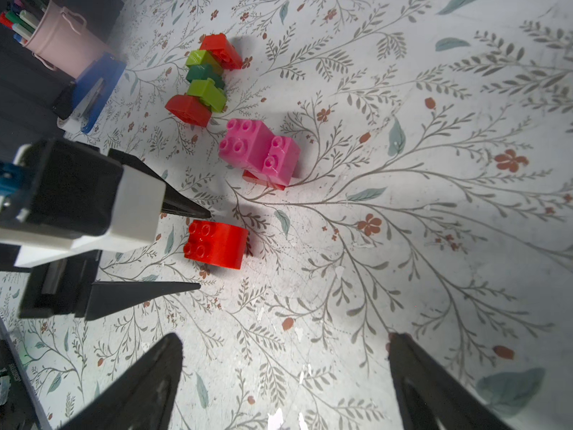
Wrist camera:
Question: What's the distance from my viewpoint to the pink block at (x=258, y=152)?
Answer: Maybe 18.2cm.

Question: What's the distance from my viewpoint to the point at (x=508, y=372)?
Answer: Maybe 12.6cm.

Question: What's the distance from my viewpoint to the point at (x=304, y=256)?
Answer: Maybe 19.6cm.

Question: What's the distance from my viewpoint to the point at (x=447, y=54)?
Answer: Maybe 18.2cm.

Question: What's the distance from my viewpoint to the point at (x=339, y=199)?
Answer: Maybe 19.5cm.

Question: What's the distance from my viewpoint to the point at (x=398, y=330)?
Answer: Maybe 15.3cm.

